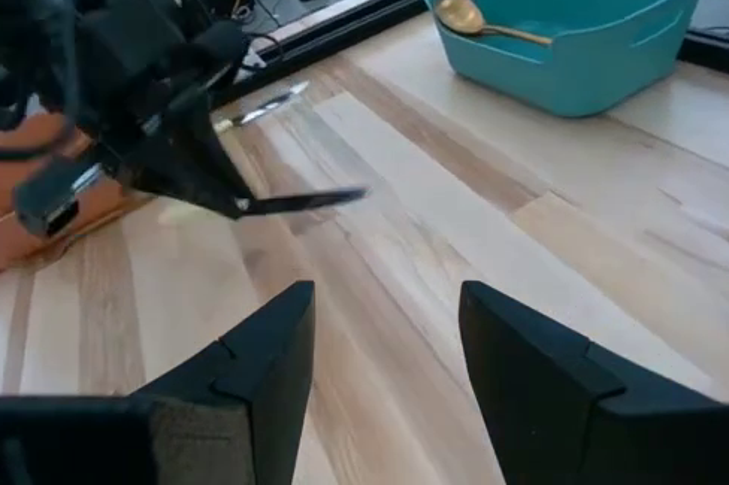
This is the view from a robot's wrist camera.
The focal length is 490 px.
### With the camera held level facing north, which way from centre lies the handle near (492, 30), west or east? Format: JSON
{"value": "east"}

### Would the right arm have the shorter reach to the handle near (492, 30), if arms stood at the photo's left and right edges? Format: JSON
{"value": "yes"}

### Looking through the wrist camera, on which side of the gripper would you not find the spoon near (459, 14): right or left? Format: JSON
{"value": "left"}

